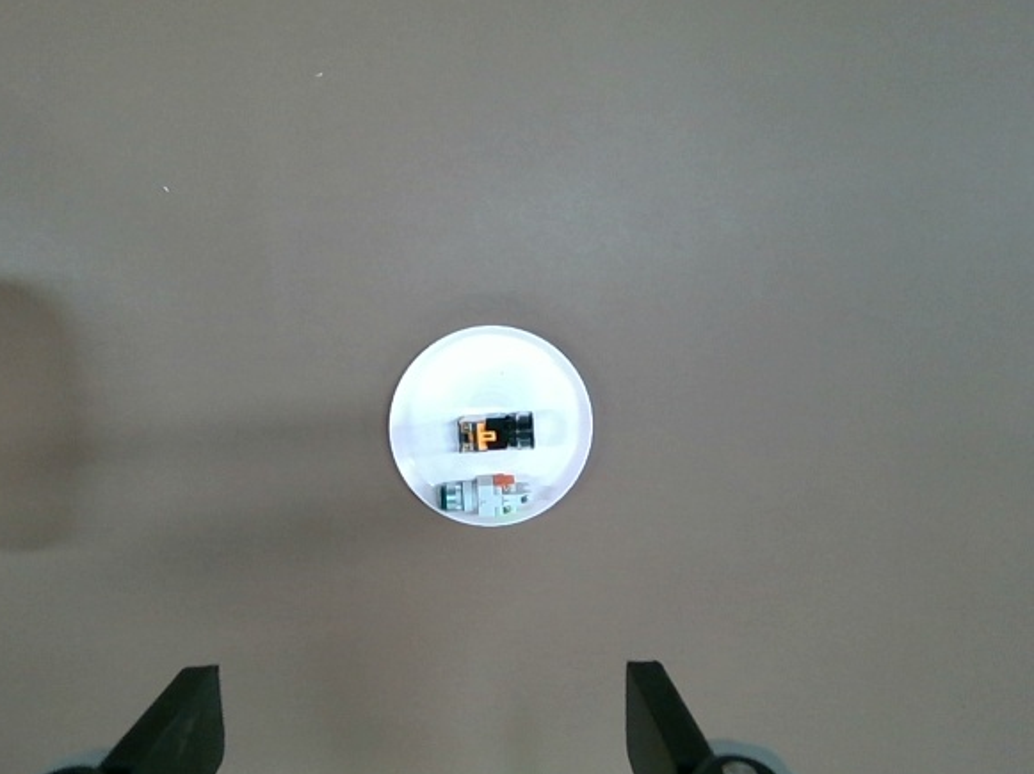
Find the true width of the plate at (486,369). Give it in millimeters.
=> I'd say 186 mm.
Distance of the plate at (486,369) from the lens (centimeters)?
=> Roughly 63.3 cm.
